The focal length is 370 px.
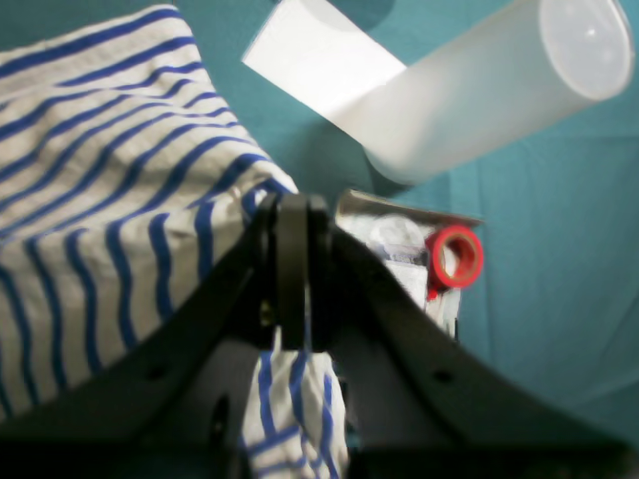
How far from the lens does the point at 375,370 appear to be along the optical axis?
73 millimetres

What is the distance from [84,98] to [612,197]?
471mm

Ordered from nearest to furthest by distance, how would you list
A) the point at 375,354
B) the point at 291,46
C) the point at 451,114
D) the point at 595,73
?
the point at 375,354 → the point at 595,73 → the point at 451,114 → the point at 291,46

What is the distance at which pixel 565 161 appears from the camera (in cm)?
36.3

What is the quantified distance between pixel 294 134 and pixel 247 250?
177mm

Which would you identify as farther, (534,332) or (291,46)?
(534,332)

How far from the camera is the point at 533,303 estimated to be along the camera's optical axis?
13.20 inches

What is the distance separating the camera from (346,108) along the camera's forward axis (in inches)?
10.57

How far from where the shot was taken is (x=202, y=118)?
0.208m

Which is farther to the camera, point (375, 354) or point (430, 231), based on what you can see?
point (430, 231)

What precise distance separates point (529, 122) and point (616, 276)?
28.6cm

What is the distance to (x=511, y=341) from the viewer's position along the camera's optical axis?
0.323 m

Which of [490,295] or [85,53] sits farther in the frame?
[490,295]

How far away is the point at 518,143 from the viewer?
0.339 meters

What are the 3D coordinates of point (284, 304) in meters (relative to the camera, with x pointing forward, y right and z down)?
(0.094, -0.009, 0.017)

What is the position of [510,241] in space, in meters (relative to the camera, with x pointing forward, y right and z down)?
(0.328, 0.167, 0.001)

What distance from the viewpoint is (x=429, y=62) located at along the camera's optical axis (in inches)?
8.46

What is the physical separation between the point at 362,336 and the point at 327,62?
23.8cm

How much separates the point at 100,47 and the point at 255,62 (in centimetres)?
9.2

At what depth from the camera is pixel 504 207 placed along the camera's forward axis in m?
0.328

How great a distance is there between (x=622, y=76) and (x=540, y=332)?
237mm

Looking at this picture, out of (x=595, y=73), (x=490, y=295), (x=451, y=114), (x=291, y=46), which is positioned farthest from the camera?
(x=490, y=295)

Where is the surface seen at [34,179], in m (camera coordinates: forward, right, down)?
(0.183, -0.150, -0.032)
